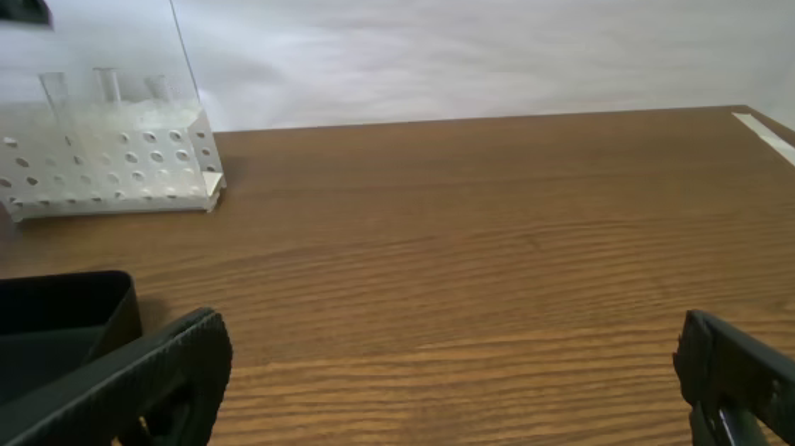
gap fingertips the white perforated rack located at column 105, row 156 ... 17.4in
